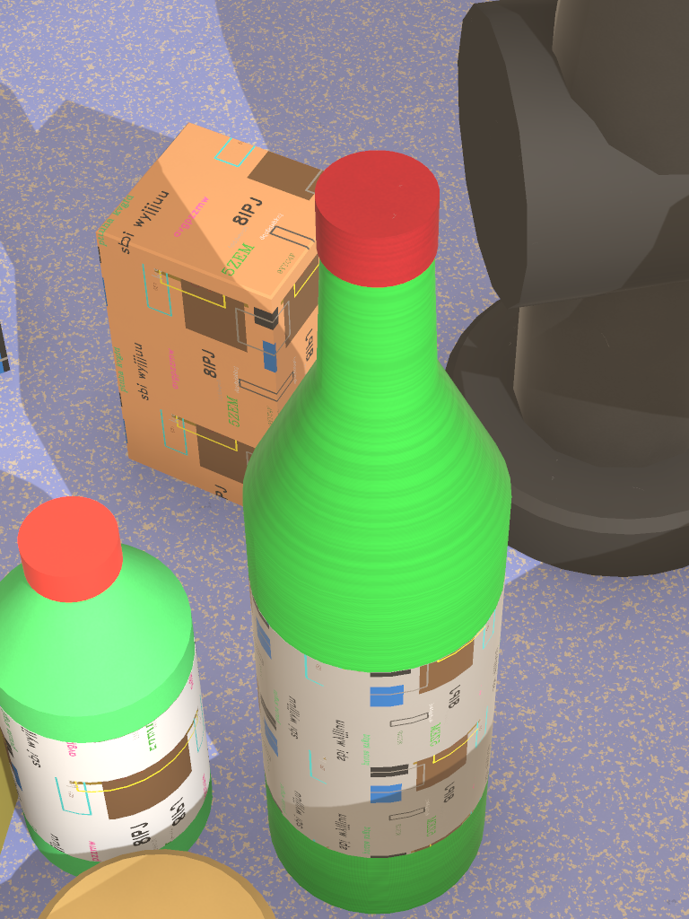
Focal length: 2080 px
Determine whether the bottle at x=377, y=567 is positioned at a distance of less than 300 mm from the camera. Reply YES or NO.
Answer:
NO.
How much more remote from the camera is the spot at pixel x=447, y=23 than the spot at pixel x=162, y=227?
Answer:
About 267 mm.
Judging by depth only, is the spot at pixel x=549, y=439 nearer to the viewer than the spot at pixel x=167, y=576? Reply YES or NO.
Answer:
NO.
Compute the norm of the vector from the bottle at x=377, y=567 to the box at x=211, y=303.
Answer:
About 200 mm.
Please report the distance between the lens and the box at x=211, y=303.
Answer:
About 732 mm.
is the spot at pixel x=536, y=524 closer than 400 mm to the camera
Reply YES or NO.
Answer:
NO.
